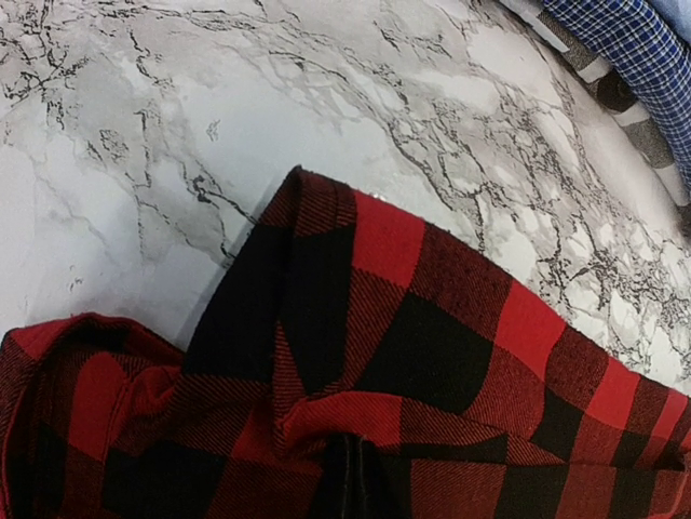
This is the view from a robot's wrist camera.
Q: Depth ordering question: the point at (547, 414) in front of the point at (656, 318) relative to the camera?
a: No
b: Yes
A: b: Yes
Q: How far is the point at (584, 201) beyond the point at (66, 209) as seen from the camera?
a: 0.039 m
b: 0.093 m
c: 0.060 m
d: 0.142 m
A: c: 0.060 m
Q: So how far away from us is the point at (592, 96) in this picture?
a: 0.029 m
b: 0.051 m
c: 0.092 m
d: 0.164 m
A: d: 0.164 m
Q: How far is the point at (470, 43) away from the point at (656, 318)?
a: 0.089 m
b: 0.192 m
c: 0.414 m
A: b: 0.192 m
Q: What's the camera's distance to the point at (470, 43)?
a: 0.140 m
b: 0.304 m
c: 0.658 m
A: a: 0.140 m
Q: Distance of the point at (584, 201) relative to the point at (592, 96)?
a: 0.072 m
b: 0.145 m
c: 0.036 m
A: a: 0.072 m
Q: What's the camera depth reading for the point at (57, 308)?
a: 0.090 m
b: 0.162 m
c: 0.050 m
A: a: 0.090 m
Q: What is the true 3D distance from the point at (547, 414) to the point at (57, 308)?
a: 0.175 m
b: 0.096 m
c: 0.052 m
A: a: 0.175 m
